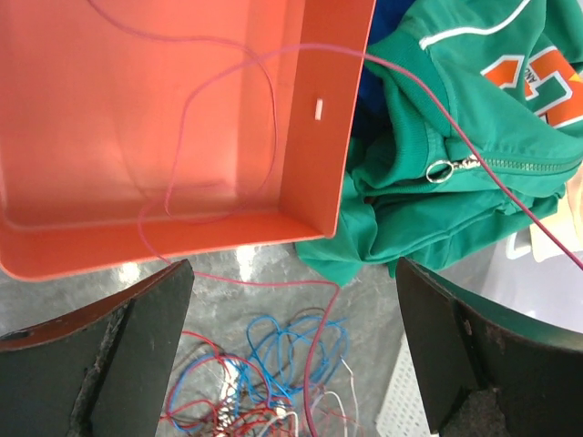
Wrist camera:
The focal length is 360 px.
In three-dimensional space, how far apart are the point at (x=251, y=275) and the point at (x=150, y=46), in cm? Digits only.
19.3
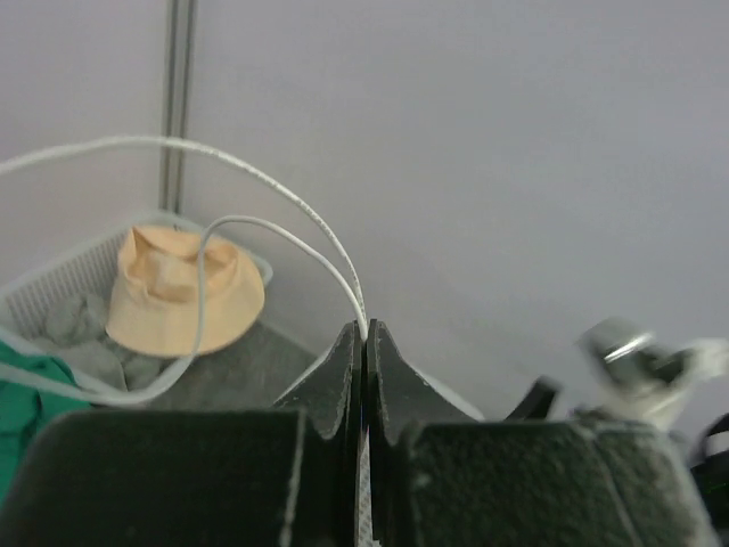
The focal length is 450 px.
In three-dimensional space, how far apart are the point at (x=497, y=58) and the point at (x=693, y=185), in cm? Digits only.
26.2
